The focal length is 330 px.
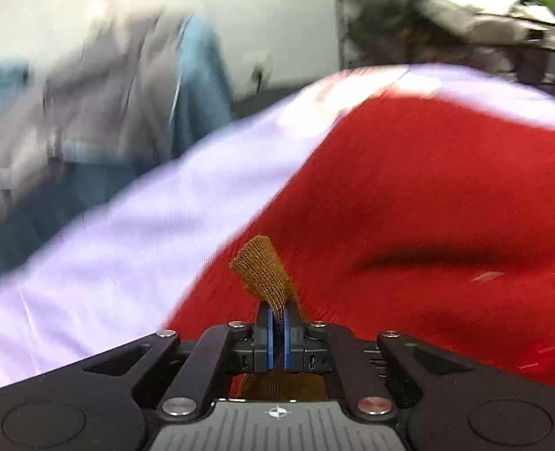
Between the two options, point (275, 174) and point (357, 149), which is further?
point (275, 174)

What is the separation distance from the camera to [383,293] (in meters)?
0.19

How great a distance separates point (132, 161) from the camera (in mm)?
526

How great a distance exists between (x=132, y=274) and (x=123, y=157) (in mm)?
302

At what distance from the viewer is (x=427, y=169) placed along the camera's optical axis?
0.18 meters

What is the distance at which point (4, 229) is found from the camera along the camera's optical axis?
0.53 metres

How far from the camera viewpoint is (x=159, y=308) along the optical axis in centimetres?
25.8

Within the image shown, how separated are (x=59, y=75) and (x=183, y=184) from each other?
49.3 cm

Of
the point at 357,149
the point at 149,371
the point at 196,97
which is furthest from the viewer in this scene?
the point at 196,97

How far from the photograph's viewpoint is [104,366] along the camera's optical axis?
6.9 centimetres

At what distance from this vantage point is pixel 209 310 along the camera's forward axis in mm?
238

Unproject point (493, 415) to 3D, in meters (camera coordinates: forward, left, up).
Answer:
(0.045, -0.041, -0.036)

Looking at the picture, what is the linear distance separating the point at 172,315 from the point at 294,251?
109 millimetres

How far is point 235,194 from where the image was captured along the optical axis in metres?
0.29

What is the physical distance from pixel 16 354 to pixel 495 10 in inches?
34.18

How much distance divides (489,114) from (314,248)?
156 mm

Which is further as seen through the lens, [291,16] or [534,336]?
[291,16]

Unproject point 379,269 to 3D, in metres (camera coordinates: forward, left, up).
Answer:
(0.193, -0.062, -0.027)

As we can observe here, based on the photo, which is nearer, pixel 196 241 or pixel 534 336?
pixel 534 336

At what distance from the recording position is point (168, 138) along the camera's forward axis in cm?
55.9

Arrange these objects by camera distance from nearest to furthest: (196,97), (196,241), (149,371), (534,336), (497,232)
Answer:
(149,371)
(534,336)
(497,232)
(196,241)
(196,97)

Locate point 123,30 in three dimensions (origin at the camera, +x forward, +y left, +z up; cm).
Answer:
(70.2, 40.8, 51.8)

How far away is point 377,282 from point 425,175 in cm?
7.0
